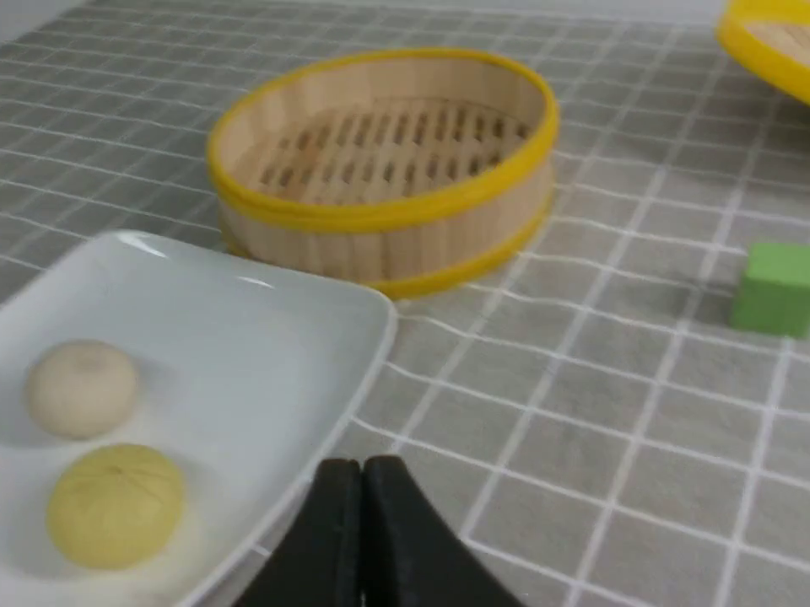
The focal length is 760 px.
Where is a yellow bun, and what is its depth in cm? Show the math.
Pixel: (115, 508)
Edges: (48, 507), (183, 507)
Size in the image = 183 - 48 = 135 px
True size ≈ 5.4 cm
Depth = focal length * true size / size in the image = 760 * 5.4 / 135 = 30.4 cm
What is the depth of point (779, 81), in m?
0.428
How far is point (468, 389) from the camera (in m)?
0.386
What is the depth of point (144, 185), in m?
0.625
